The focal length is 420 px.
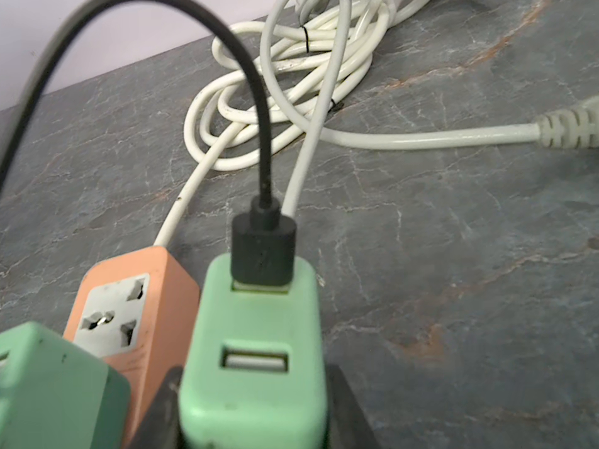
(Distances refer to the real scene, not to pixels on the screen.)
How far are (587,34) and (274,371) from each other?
24.5cm

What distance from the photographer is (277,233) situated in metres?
0.09

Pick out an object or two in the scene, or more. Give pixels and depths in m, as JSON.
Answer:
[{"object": "green USB charger", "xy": [253, 376], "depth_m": 0.077}]

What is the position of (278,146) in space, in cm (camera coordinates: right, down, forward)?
(-1.3, -4.4, 24.9)

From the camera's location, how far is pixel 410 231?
0.643 feet

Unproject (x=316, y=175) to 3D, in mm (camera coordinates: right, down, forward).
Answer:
(9, -26, 235)

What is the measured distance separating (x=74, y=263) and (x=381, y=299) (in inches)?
7.68

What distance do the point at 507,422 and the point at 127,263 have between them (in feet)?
0.51

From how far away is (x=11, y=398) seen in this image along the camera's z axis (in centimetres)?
11.5

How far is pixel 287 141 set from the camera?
249mm

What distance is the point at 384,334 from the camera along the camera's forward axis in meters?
0.17

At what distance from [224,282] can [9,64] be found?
58.3 centimetres

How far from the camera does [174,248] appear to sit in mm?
239

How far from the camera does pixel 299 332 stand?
85 mm

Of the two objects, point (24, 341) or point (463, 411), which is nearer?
point (24, 341)

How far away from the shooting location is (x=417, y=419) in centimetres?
15.5

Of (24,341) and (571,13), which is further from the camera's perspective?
(571,13)

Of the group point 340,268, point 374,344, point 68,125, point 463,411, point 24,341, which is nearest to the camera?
point 24,341
